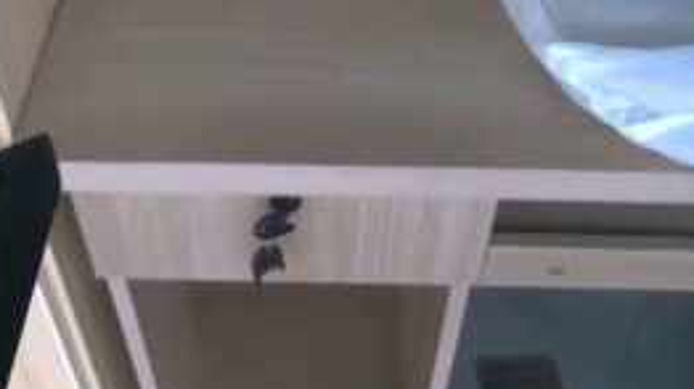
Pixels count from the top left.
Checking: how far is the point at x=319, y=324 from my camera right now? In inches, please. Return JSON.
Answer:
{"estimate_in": 43.4}
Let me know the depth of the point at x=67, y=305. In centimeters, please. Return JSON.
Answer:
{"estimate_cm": 67.2}
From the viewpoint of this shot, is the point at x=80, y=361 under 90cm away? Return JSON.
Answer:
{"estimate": true}
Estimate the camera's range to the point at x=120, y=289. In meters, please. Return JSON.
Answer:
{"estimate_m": 0.685}
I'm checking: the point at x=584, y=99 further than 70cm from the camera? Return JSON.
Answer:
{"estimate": false}
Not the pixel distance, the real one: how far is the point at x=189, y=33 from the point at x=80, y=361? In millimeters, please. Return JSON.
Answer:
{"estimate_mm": 303}
